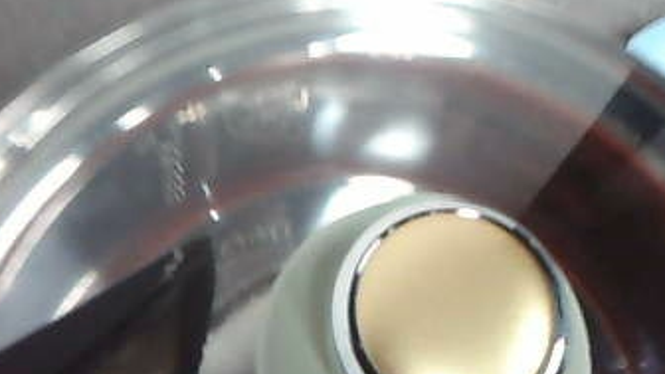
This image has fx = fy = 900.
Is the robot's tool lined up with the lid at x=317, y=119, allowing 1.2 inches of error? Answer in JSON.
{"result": false}

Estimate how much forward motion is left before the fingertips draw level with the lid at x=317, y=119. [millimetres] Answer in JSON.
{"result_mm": 149}

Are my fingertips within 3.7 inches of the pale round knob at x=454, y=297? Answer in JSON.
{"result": true}

